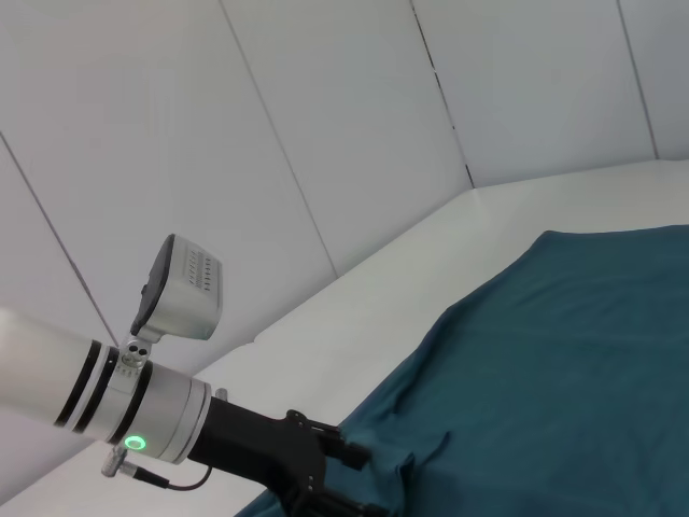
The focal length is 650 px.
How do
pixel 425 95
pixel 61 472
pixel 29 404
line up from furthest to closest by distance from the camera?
pixel 425 95, pixel 61 472, pixel 29 404

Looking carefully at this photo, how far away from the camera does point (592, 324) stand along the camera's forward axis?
2.147 feet

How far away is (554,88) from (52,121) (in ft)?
2.617

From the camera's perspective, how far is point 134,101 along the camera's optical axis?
0.949 meters

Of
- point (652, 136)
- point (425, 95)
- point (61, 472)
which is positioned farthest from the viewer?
point (425, 95)

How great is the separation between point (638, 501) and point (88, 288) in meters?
0.751

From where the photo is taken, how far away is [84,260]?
0.914 m

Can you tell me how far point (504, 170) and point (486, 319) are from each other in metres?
0.615

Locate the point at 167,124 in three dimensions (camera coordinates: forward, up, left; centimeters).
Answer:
(98.0, 20.4, 27.4)

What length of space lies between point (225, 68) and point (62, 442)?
601 mm

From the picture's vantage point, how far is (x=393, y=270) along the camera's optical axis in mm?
1076

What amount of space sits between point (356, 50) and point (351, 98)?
90 mm

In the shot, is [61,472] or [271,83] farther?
[271,83]

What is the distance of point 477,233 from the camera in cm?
108.4

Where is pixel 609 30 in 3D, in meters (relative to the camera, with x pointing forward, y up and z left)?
(1.010, 0.353, -0.397)

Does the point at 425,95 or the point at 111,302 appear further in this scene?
the point at 425,95

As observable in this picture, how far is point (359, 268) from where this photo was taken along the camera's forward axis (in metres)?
1.168

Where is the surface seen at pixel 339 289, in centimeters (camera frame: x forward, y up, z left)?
(110.4, -4.8, 1.8)

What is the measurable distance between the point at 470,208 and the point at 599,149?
0.808 ft

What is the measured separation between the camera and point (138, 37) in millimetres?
948

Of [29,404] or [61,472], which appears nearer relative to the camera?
[29,404]

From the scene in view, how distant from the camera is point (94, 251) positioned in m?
0.922

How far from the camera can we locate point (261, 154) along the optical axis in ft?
3.547
